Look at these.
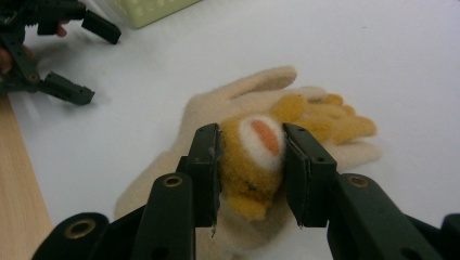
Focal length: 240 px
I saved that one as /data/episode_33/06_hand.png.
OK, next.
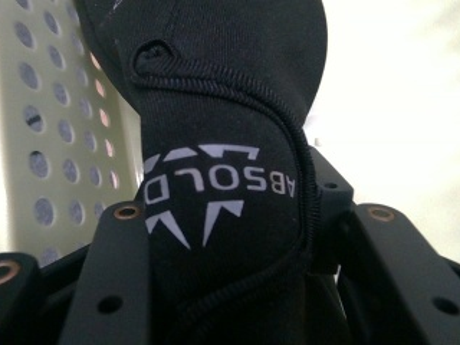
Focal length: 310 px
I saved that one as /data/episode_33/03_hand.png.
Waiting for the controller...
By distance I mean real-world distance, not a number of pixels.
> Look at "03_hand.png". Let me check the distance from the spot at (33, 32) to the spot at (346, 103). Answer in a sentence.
The actual distance between the spot at (33, 32) and the spot at (346, 103) is close to 132 millimeters.
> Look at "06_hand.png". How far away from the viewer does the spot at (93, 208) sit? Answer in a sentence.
In camera coordinates, the spot at (93, 208) has a depth of 186 millimeters.
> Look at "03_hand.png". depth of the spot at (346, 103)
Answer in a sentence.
The estimated depth of the spot at (346, 103) from the camera is 149 millimeters.
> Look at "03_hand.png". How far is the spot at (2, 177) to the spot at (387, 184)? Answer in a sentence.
The vector from the spot at (2, 177) to the spot at (387, 184) has a length of 145 millimeters.
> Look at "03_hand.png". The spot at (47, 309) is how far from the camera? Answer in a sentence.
The spot at (47, 309) lies at roughly 60 millimeters from the camera.
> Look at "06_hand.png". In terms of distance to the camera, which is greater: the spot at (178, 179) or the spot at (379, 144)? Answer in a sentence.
Between the spot at (178, 179) and the spot at (379, 144), the one lying at greater depth is the spot at (379, 144).
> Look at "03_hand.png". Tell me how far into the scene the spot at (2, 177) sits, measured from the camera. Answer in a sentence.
The estimated depth of the spot at (2, 177) from the camera is 78 millimeters.
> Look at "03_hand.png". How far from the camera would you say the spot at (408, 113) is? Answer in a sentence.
The spot at (408, 113) appears at a camera distance of 147 millimeters.
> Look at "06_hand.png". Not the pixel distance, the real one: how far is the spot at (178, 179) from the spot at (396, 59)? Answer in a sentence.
The vector from the spot at (178, 179) to the spot at (396, 59) has a length of 281 millimeters.
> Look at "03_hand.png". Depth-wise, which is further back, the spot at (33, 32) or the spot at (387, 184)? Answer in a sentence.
Of the spot at (33, 32) and the spot at (387, 184), the one with the larger depth is the spot at (387, 184).
